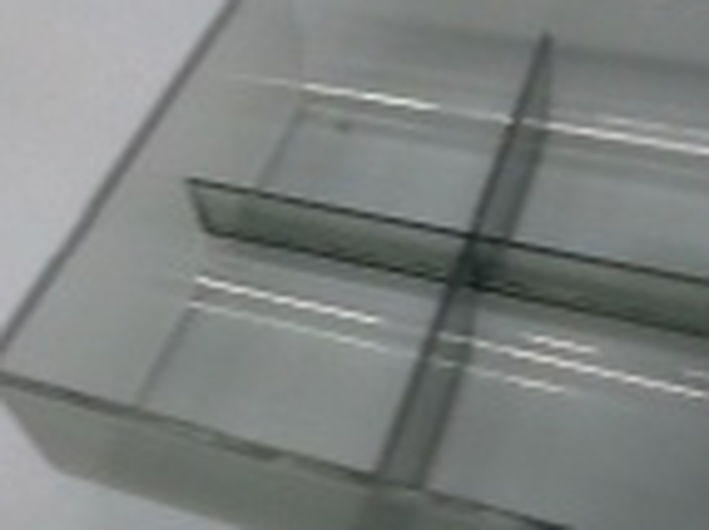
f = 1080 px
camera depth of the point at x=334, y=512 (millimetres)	168
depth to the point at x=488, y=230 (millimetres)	214
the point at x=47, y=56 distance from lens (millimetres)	294
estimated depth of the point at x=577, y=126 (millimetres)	245
